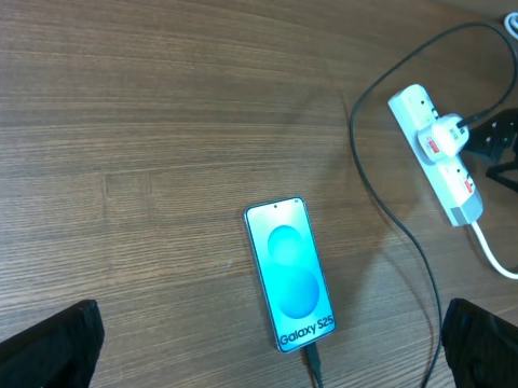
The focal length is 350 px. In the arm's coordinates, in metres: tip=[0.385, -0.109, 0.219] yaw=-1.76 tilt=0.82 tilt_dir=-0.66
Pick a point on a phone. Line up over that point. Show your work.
Phone: pixel (277, 220)
Going straight down, the gripper lands at: (153, 293)
Gap right in the image ≈ 0.115 m
Gap up in the image ≈ 0.073 m
Image right, in the arm's axes = (cos(yaw), sin(yaw)) = (cos(-1.76), sin(-1.76)) = (-0.188, -0.982)
Image up, in the arm's axes = (-sin(yaw), cos(yaw)) = (0.982, -0.188)
Move = gap right · image right + gap up · image up = 0.115 · (-0.188, -0.982) + 0.073 · (0.982, -0.188) = (0.050, -0.127) m
New position = tip + move = (0.385, -0.109) + (0.050, -0.127) = (0.435, -0.236) m
Distance to move = √(0.050² + (-0.127)²) = 0.136 m
Lined up before moving (within 0.02 m)? 0.136 ≥ 0.02, so no
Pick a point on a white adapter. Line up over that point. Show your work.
White adapter: pixel (428, 129)
Going straight down, the gripper lands at: (153, 293)
Gap right in the image ≈ 0.313 m
Gap up in the image ≈ 0.201 m
Image right, in the arm's axes = (cos(yaw), sin(yaw)) = (cos(-1.76), sin(-1.76)) = (-0.188, -0.982)
Image up, in the arm's axes = (-sin(yaw), cos(yaw)) = (0.982, -0.188)
Move = gap right · image right + gap up · image up = 0.313 · (-0.188, -0.982) + 0.201 · (0.982, -0.188) = (0.139, -0.345) m
New position = tip + move = (0.385, -0.109) + (0.139, -0.345) = (0.524, -0.454) m
Distance to move = √(0.139² + (-0.345)²) = 0.372 m
Lined up before moving (within 0.02 m)? 0.372 ≥ 0.02, so no
